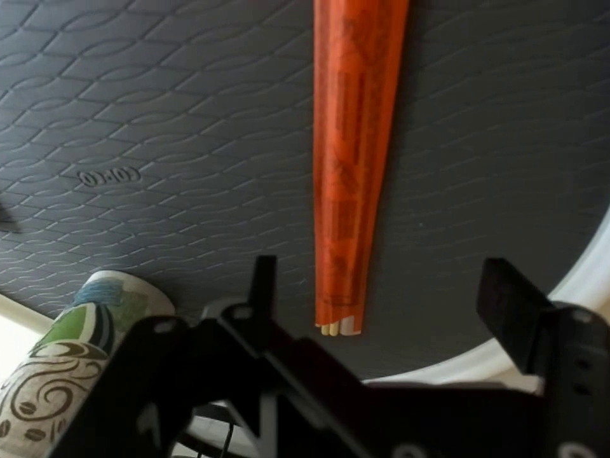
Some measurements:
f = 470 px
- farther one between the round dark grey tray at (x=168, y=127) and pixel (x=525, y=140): round dark grey tray at (x=168, y=127)
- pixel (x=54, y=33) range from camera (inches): 7
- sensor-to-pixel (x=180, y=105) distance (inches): 7
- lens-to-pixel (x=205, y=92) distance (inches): 7
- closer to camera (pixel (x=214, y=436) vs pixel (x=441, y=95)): pixel (x=441, y=95)
